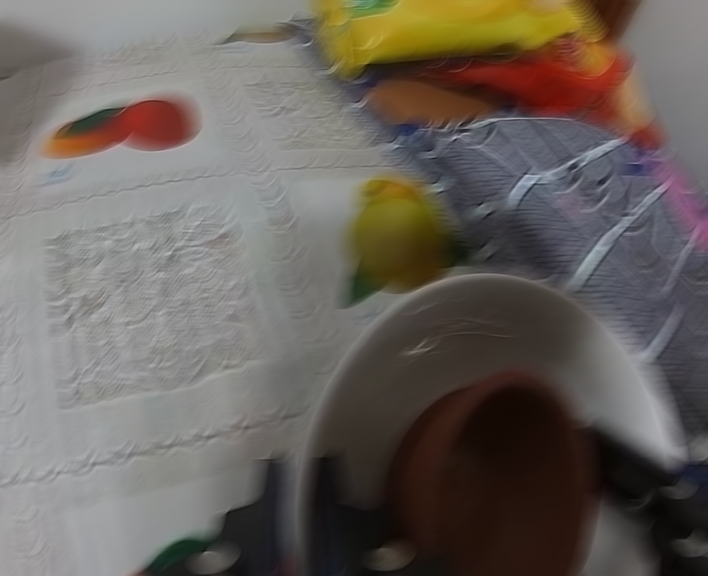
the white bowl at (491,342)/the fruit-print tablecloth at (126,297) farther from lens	fruit-print tablecloth
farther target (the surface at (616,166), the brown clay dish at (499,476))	surface at (616,166)
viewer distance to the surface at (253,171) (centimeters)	21.5
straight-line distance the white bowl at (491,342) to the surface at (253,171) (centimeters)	14.2
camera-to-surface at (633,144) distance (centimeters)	26.0
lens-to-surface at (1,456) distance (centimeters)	11.5
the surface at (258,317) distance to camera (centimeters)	17.3
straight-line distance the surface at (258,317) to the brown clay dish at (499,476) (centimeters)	10.5
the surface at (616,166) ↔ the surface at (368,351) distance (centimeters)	22.5
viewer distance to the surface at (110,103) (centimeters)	22.9
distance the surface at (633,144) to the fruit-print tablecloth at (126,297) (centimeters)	31.4
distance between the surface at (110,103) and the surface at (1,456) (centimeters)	20.5
